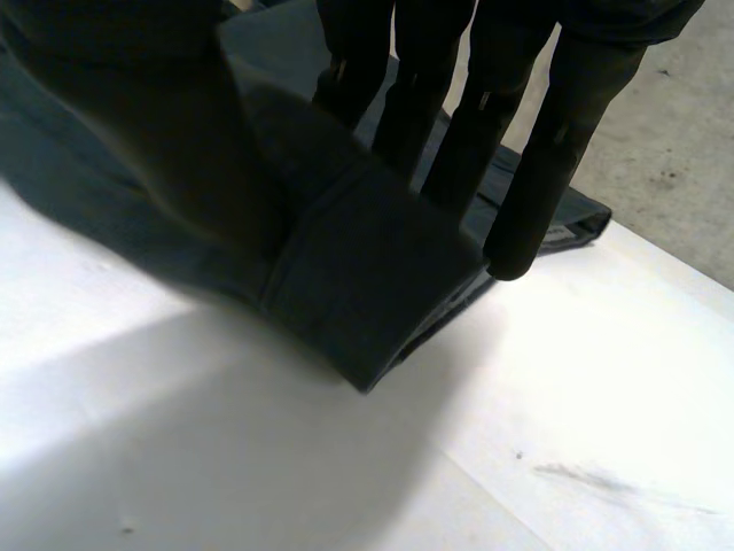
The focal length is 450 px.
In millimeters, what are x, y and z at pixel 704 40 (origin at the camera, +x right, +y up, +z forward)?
(370, 250, 486)

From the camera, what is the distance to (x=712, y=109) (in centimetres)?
49.5

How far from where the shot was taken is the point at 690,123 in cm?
50.8

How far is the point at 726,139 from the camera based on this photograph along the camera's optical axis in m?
0.49

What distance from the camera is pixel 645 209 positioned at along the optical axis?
21.74 inches

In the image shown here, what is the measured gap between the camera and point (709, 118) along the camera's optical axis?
498 millimetres

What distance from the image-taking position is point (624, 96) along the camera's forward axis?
535 mm

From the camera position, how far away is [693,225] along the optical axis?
52.8 centimetres

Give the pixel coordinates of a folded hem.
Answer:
[367, 288]

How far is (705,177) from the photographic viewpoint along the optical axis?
1.677ft
